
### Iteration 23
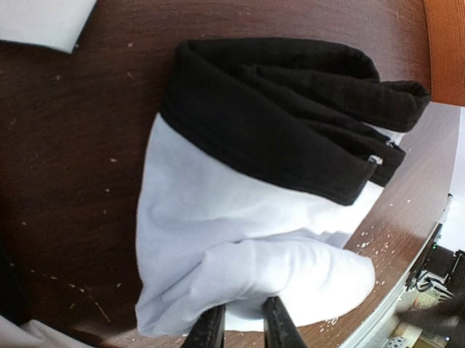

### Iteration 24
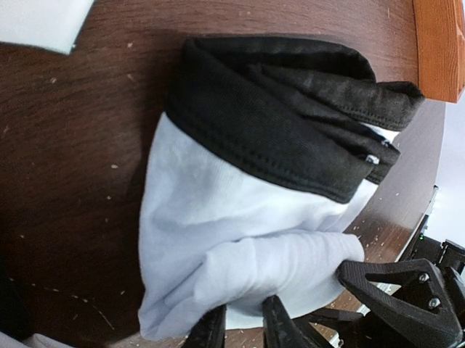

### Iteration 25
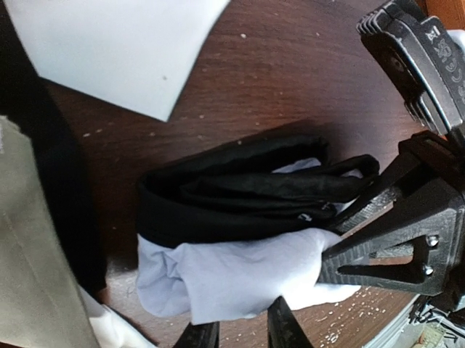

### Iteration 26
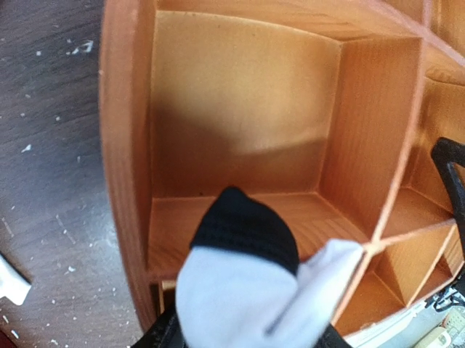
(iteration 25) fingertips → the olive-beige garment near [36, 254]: 80 millimeters
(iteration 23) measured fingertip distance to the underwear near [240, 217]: 41 millimeters
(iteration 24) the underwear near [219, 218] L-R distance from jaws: left: 7 millimeters
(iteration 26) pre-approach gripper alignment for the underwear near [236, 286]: left: 1 millimeter, up: 38 millimeters
